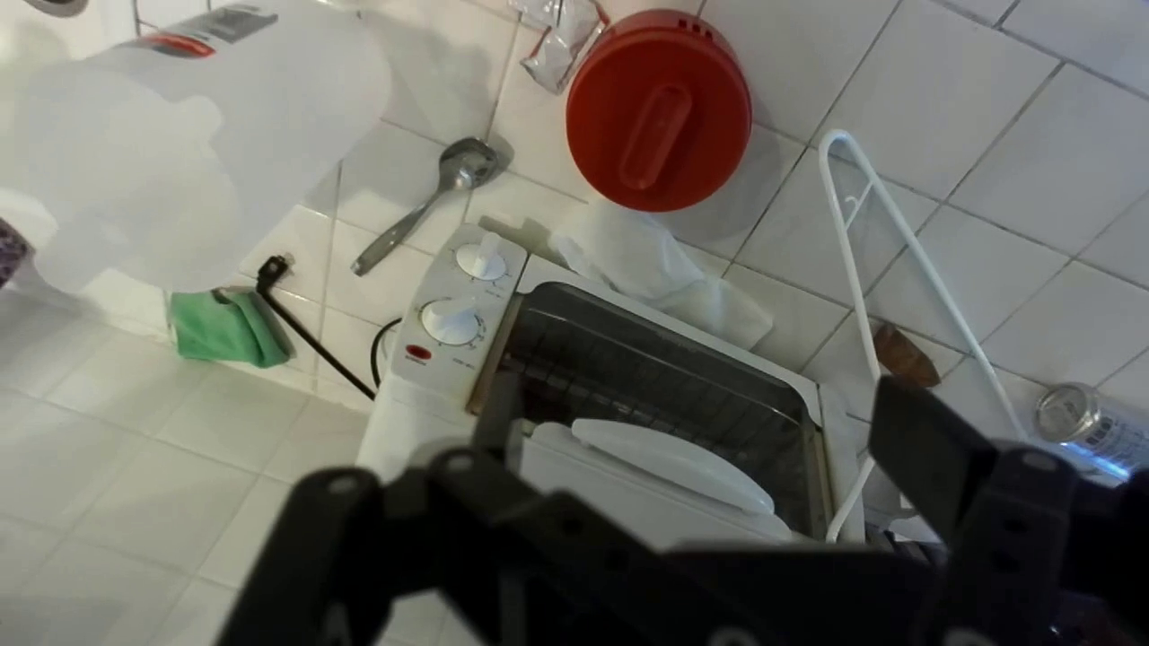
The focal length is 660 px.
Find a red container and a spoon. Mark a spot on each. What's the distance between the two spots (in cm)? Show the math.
Red container: at (660, 113), depth ≈ 40.9 cm
Spoon: at (472, 164), depth ≈ 50.7 cm
Difference in the image plane ≈ 13.2 cm
Depth difference = 50.7 - 40.9 = 9.8 cm
Straight-line distance = √(difference in the image plane² + depth difference²) = √(13.2² + 9.8²) = 16.4 cm
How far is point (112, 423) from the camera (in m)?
0.655
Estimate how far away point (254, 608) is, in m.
0.083
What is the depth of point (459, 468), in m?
0.113
